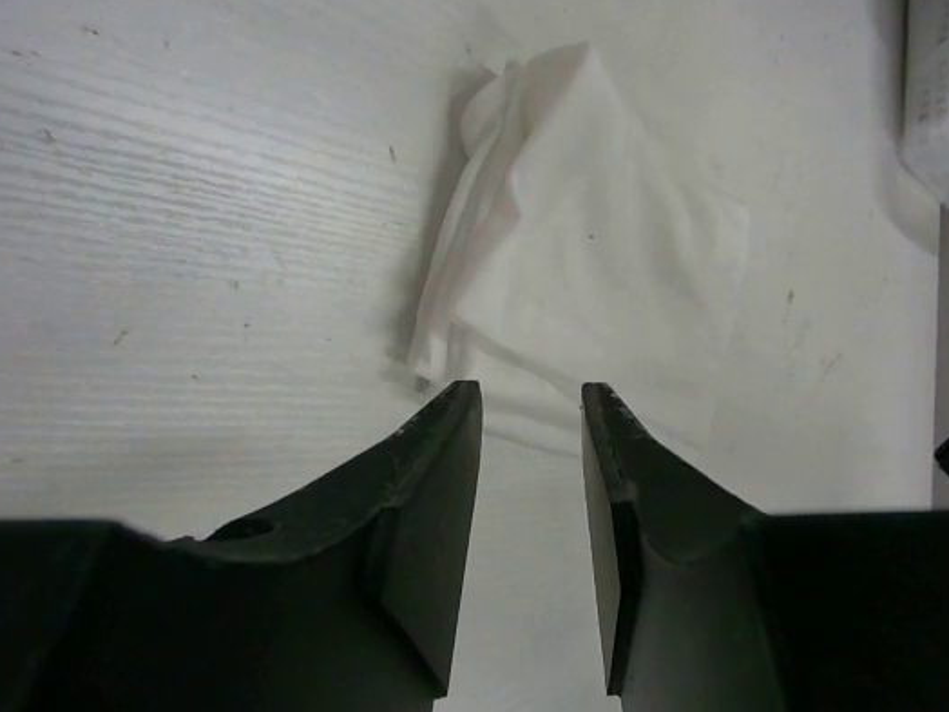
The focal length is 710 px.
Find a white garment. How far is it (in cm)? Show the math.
Pixel: (589, 263)
Endpoints: (546, 448), (625, 103)
Apparent size = √((625 - 546)² + (448 - 103)²) = 354 px
True size ≈ 12.8 cm
Distance from the camera = focal length · true size / apparent size = 710 · 12.8 / 354 = 25.7 cm
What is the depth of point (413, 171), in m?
0.222
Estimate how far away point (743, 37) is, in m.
0.391
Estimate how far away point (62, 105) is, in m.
0.151
